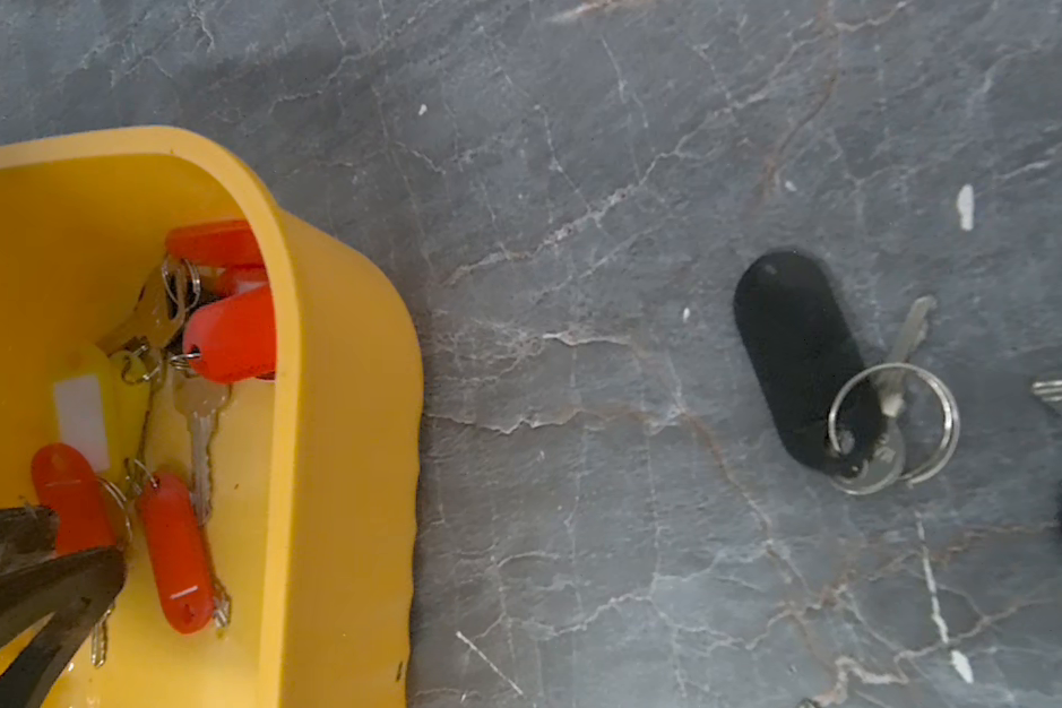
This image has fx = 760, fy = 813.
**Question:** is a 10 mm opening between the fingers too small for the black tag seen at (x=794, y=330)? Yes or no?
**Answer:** yes

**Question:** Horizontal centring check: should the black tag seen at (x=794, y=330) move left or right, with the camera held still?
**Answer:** left

